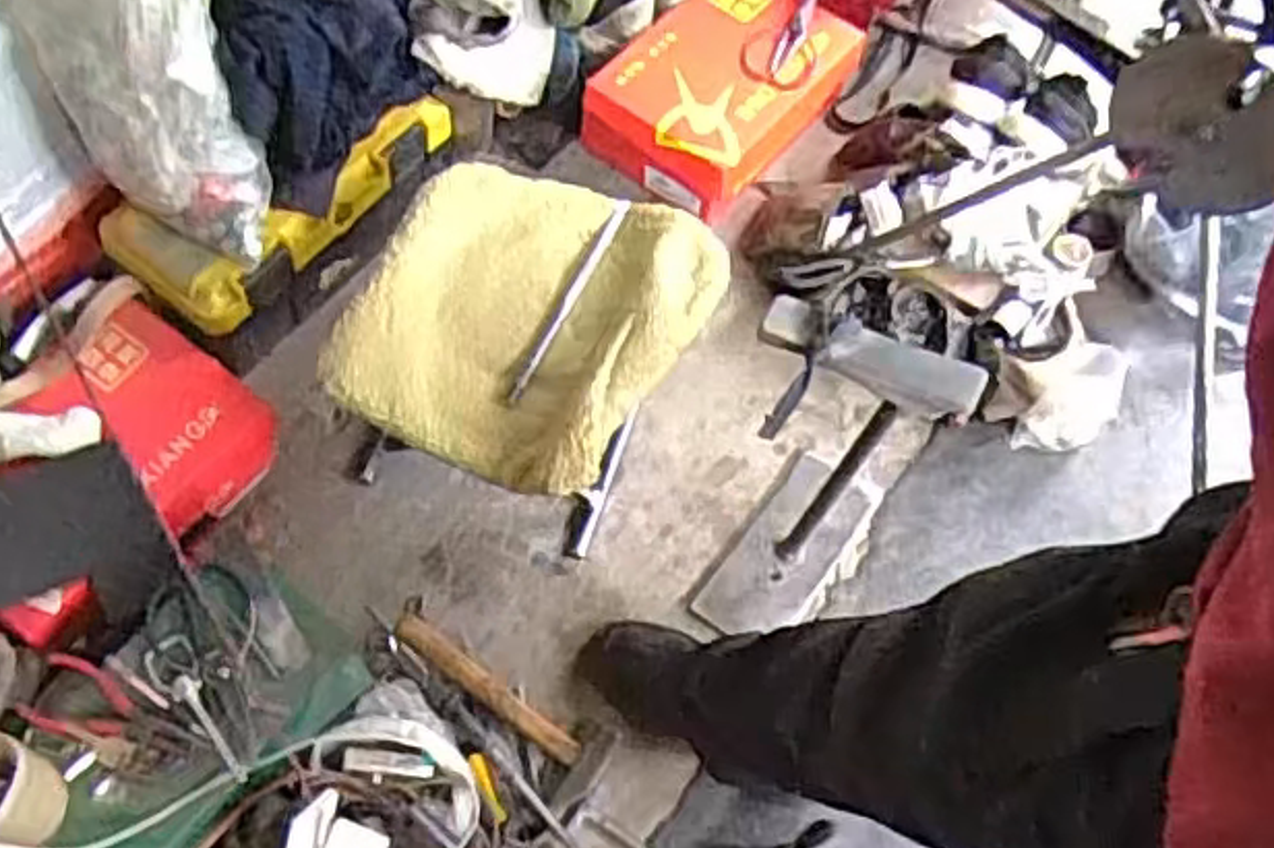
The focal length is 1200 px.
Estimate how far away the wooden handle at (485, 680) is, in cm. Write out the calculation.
Edges: (398, 617), (578, 758)
Actual span ≈ 22.6 cm
Span in the image = √((578 − 398)² + (758 − 617)²) = 229 px
Distance = focal length × actual span ÷ span in the image = 1200 × 22.6 ÷ 229 = 118.4 cm
